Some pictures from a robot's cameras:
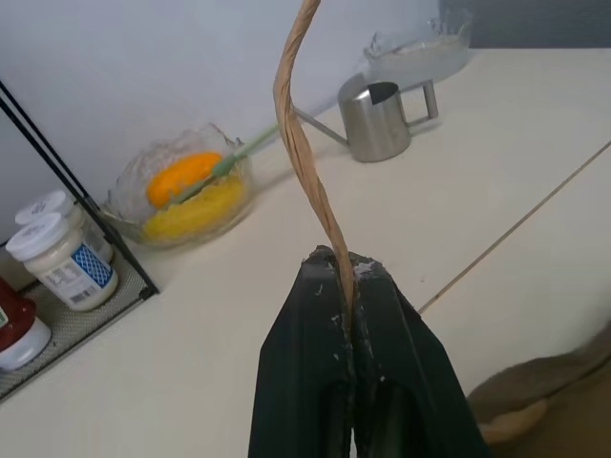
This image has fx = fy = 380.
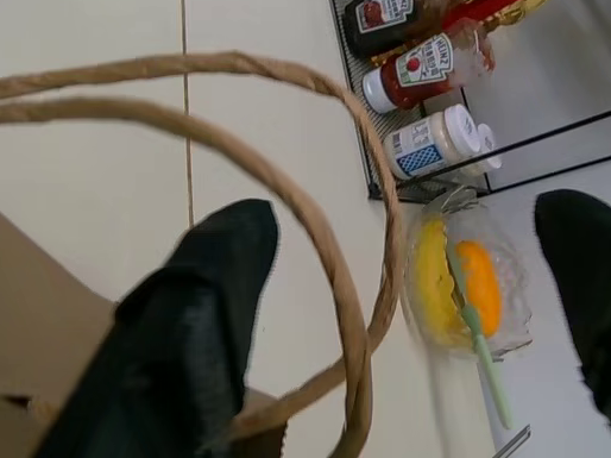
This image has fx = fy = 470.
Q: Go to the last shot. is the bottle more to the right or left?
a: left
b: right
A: b
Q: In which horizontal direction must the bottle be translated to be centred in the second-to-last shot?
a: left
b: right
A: b
